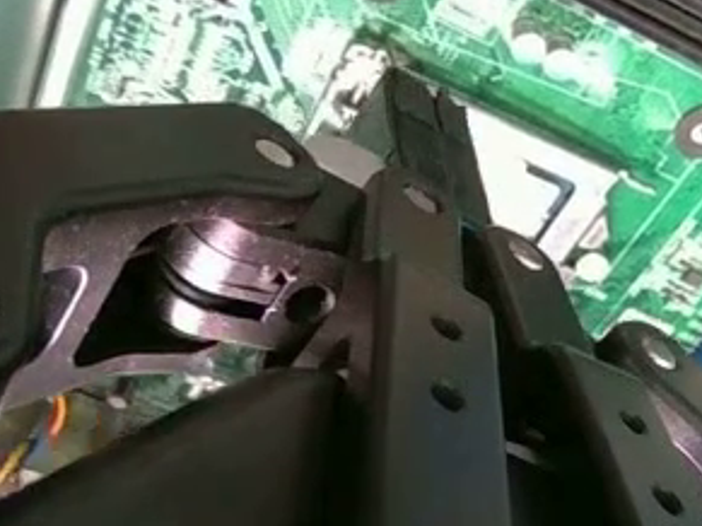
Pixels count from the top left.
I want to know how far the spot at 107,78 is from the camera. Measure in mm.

approx. 209 millimetres

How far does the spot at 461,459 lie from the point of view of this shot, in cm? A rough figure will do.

approx. 8 centimetres

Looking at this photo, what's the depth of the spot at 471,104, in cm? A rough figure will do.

approx. 20 centimetres

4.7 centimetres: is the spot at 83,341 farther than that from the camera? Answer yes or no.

yes

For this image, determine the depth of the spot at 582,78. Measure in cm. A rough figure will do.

approx. 20 centimetres

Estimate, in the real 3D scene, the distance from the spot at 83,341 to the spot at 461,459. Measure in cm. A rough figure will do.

approx. 5 centimetres

